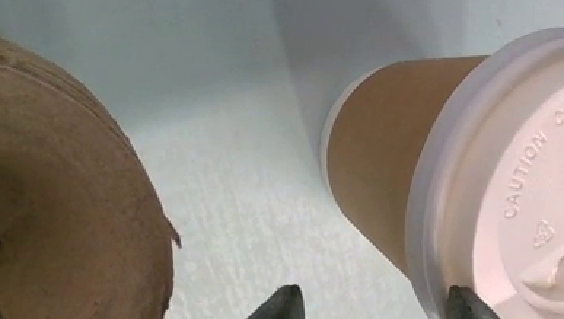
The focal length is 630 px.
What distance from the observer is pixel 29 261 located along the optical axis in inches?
5.57

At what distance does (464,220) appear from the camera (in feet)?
0.435

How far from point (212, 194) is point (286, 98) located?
0.135 ft

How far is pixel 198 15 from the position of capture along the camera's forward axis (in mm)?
204

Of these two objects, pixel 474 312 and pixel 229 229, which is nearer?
pixel 474 312

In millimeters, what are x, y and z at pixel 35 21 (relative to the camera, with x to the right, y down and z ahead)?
(-66, -37, 189)

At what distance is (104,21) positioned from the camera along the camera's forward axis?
7.68 inches

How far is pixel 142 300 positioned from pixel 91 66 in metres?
0.094

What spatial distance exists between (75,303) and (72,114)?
0.038 meters

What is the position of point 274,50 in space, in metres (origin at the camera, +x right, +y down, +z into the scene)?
(-0.001, -0.035, 0.214)

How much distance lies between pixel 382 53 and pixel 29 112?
143mm

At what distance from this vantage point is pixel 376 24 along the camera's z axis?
22.5cm

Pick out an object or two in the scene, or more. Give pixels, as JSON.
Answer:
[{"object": "cup", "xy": [401, 165]}]

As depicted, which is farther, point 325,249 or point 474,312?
point 325,249

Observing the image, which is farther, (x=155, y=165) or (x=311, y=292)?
(x=311, y=292)

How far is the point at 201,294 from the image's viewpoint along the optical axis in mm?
223

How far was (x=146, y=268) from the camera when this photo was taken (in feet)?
0.405

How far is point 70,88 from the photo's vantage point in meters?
0.122
